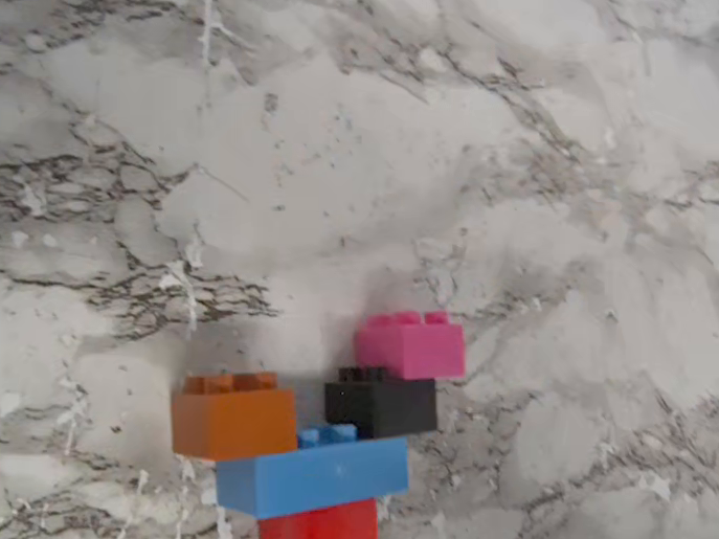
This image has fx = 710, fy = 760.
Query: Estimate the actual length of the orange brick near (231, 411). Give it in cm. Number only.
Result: 4.1
